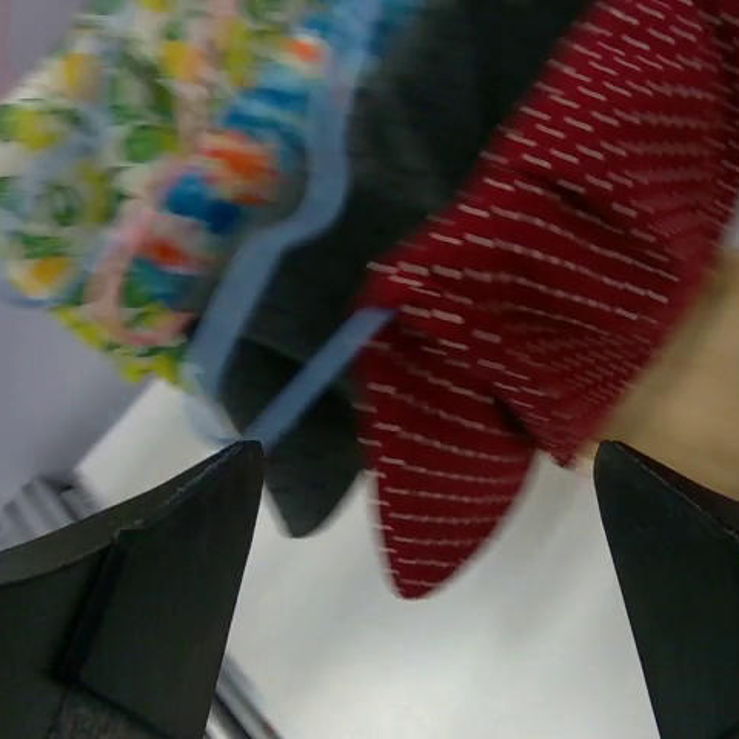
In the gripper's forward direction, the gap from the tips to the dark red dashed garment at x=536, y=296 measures 11.1 cm.
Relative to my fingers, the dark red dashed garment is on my right.
